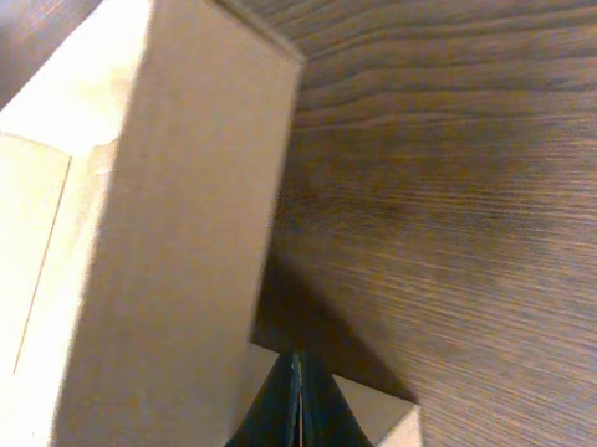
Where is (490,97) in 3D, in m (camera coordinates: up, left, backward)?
(0.034, -0.052, -0.107)

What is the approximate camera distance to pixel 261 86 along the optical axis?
0.295 feet

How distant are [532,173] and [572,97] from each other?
0.020 meters

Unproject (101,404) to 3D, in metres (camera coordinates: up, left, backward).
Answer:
(-0.032, 0.035, -0.072)

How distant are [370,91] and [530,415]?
114mm

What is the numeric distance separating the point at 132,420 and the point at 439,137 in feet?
0.350

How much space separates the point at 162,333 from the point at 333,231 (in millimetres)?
94

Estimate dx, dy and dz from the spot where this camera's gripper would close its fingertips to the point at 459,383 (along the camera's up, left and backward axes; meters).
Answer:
(-0.020, -0.054, -0.042)

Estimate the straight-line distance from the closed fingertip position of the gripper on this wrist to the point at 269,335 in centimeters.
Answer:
12.3

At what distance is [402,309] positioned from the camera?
14.7 cm

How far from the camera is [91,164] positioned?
21.4 centimetres

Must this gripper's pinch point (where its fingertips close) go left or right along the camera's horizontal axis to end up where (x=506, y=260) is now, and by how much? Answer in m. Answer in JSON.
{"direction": "right", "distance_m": 0.059}

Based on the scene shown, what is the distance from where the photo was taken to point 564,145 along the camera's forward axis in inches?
3.87

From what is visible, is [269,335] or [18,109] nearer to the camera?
[18,109]

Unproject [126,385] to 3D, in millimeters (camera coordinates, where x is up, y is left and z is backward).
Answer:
(-30, 32, -75)

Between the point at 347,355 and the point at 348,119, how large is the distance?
0.325ft

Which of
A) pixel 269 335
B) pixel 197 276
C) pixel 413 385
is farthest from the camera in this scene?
pixel 269 335

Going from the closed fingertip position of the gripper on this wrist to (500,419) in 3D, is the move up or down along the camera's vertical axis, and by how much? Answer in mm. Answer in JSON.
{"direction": "down", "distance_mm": 29}

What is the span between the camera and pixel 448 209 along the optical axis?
124mm

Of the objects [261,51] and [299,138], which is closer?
[261,51]

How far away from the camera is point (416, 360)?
0.148 meters

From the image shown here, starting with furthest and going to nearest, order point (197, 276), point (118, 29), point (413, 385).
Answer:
1. point (413, 385)
2. point (118, 29)
3. point (197, 276)

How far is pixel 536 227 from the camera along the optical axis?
0.352ft

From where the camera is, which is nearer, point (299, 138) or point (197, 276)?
point (197, 276)

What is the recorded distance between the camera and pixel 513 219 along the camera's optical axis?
111 mm

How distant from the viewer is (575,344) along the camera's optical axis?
0.108 m

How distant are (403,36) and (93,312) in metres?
0.111
